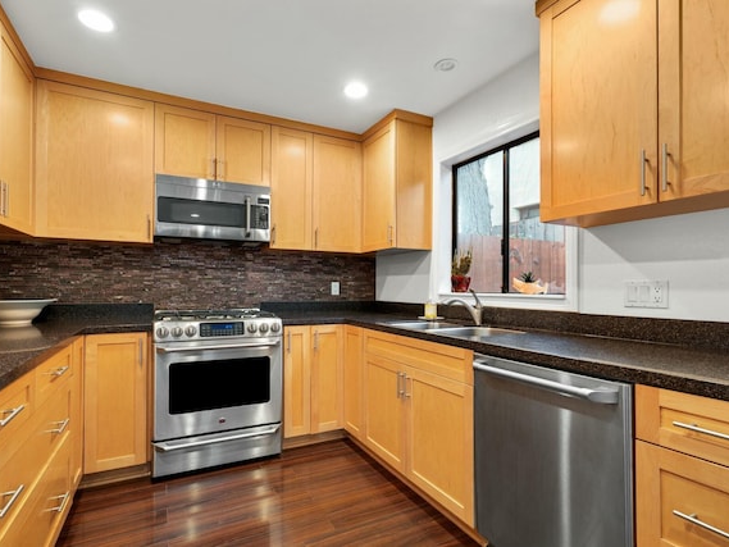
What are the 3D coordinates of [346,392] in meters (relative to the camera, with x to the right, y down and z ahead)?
(-0.13, 0.86, 2.85)

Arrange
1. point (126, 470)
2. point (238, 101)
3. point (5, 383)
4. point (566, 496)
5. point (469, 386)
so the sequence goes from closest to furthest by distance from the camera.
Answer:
point (5, 383) < point (566, 496) < point (469, 386) < point (126, 470) < point (238, 101)

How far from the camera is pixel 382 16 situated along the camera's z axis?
188cm

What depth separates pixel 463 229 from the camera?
9.64 feet

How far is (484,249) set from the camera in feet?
8.94

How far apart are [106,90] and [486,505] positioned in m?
3.12

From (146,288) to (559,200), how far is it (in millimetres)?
2685

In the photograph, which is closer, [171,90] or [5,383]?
[5,383]

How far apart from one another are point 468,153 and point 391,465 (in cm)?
205

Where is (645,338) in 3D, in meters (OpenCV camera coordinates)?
(1.15, 0.27, 1.66)

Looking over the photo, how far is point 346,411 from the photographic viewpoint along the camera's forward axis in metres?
2.85

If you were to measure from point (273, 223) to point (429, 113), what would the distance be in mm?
1421

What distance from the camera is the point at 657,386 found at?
3.58 feet

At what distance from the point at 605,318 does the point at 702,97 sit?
0.93 meters

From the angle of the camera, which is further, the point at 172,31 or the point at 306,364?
the point at 306,364

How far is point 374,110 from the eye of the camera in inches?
114

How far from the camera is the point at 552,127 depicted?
1706mm

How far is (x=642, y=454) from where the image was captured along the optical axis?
1125 millimetres

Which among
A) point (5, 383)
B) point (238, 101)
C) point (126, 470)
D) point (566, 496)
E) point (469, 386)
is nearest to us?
point (5, 383)

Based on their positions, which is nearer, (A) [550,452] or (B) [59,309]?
(A) [550,452]

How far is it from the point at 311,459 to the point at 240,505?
639 mm

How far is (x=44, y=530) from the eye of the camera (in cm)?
140

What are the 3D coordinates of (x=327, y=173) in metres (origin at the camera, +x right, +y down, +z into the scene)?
(-0.30, -0.81, 3.21)
